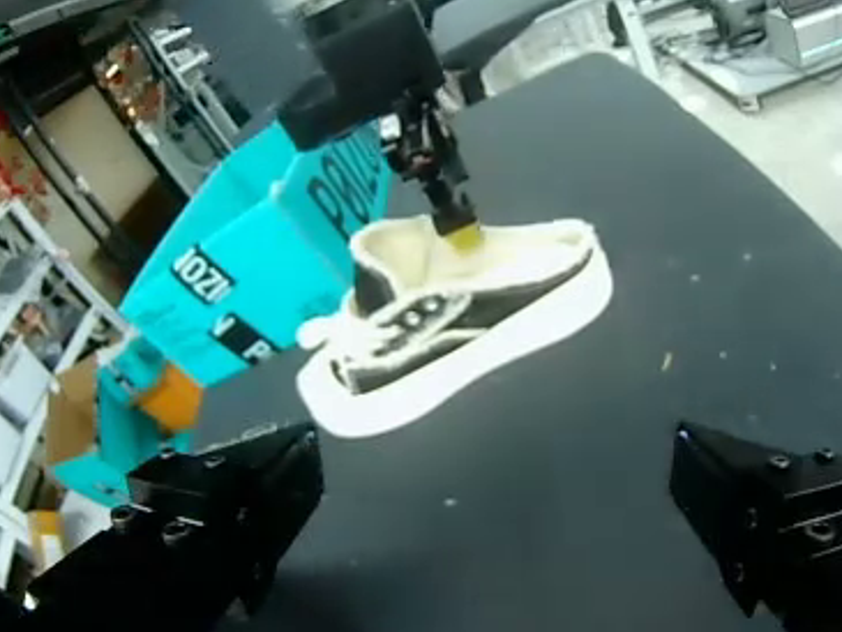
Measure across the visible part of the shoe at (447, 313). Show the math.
Real size ≈ 12.9 cm
Opposite edges: (396, 219), (481, 375)
Size in the image = √((481 - 396)² + (375 - 219)²) = 178 px
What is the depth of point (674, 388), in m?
0.279
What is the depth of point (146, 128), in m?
2.858
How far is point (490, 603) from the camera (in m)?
0.228
